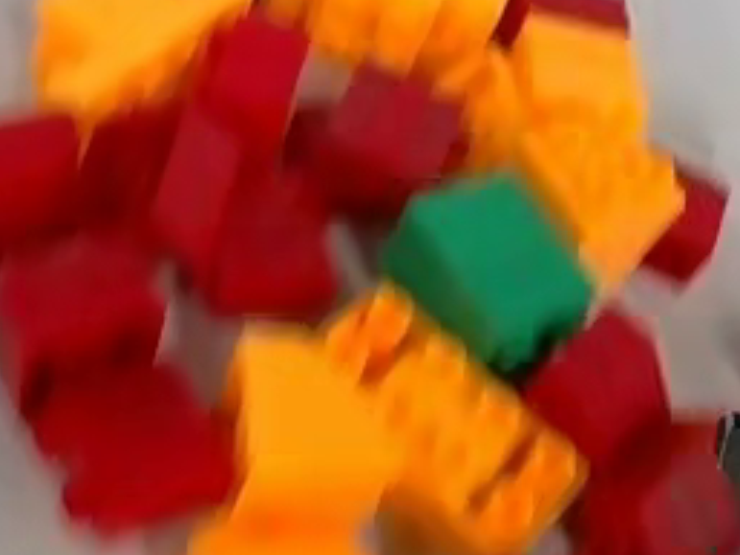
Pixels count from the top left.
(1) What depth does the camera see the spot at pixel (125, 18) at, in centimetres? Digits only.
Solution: 24.9
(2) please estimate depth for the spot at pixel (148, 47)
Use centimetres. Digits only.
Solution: 24.4
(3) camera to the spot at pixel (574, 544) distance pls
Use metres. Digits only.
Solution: 0.234
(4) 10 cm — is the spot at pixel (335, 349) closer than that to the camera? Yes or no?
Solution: No.
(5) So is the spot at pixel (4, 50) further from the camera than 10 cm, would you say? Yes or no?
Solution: Yes.
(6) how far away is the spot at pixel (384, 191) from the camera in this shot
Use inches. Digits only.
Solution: 10.2
